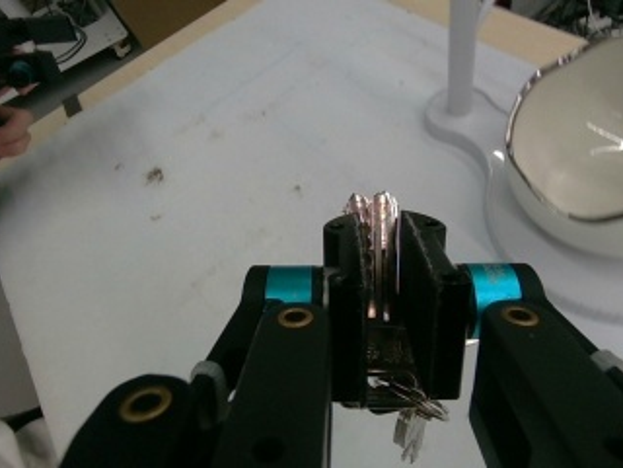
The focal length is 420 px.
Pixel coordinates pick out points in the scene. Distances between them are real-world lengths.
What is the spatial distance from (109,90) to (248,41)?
0.654ft

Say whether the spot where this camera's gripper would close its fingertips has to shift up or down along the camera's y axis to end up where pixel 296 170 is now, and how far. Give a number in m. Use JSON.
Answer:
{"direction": "up", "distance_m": 0.064}

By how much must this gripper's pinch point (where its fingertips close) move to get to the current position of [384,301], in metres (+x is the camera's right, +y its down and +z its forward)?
(0.005, 0.012, 0.004)

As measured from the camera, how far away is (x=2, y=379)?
1.14m

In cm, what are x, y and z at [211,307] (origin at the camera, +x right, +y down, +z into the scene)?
(-7.7, 5.7, 33.4)

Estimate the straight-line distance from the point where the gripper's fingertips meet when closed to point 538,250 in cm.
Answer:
21.0

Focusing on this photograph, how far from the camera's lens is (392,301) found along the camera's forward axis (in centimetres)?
11.6

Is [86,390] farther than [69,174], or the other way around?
[69,174]

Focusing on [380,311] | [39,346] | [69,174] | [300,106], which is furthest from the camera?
[69,174]

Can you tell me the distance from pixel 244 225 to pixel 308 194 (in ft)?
0.20

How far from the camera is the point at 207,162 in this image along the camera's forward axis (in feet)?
1.39

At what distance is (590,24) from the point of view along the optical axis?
125.9 centimetres

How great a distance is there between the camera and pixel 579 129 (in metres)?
0.29

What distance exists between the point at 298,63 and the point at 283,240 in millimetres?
233

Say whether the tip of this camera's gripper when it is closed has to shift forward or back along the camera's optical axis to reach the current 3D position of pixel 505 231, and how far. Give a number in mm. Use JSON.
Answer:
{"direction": "forward", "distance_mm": 178}

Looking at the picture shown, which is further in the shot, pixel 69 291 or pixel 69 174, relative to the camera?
pixel 69 174

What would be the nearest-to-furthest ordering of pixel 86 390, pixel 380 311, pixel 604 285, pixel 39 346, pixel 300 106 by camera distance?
pixel 380 311 → pixel 604 285 → pixel 86 390 → pixel 39 346 → pixel 300 106

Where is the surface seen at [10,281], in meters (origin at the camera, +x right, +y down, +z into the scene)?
(-0.277, 0.044, 0.405)

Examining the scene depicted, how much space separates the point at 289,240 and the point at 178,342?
11.4cm

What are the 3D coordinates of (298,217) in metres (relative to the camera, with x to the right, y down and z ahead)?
(-0.010, -0.014, 0.359)

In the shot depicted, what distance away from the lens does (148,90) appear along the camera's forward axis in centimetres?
52.2

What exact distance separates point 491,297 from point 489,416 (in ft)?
0.07

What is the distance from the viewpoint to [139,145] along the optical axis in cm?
46.7

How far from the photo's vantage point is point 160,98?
507 mm

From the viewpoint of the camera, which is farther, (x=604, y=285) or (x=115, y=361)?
(x=115, y=361)

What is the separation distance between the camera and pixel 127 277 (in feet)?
1.22

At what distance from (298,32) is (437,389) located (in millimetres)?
511
